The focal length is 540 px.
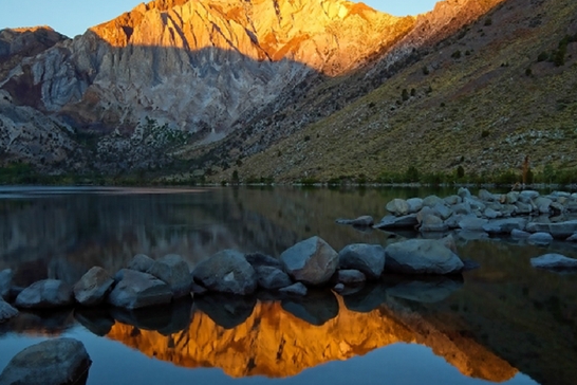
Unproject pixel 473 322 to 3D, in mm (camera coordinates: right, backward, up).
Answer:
(4979, -14559, -3479)

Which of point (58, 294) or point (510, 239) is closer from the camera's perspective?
point (58, 294)

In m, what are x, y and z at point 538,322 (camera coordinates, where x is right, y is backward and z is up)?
(6.62, -14.40, -3.43)

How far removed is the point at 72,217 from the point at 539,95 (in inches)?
2469

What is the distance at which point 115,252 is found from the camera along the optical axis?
26.3 metres

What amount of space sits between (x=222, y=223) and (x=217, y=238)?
7.40 metres

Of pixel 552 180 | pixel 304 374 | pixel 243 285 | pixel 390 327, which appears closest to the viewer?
pixel 304 374

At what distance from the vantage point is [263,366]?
1180cm

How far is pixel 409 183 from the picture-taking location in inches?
2899

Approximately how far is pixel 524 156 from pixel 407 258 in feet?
166

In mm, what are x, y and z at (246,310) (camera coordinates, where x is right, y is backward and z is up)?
(-1247, -16050, -3516)

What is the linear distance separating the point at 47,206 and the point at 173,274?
4470 cm

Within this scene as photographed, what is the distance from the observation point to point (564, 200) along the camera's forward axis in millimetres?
39232

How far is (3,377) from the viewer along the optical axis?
400 inches

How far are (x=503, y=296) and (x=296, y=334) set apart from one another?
289 inches

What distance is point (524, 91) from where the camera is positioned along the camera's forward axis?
256 feet

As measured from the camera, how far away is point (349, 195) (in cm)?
6414

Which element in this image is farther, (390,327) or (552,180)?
(552,180)

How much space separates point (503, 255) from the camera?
24.7 metres

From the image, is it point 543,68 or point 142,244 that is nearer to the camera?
point 142,244

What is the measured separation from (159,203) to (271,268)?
4311cm

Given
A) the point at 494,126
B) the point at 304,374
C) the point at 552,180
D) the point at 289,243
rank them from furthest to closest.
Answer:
the point at 494,126
the point at 552,180
the point at 289,243
the point at 304,374

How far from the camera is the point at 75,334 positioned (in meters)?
13.8
